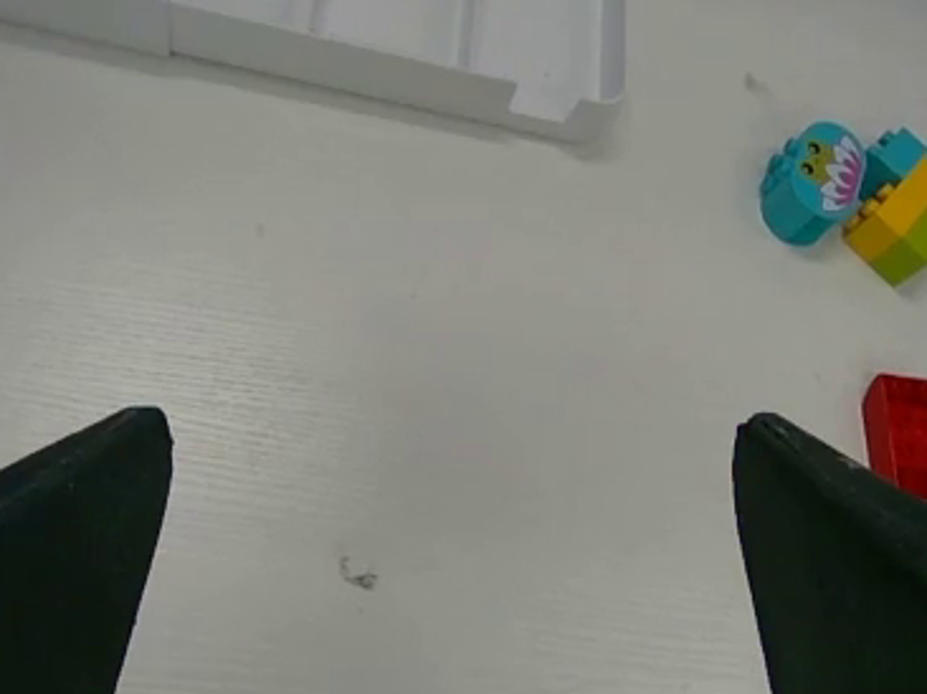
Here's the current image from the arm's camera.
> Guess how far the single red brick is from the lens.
Close to 18.5in.
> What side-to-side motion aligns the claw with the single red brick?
8.2in to the right.
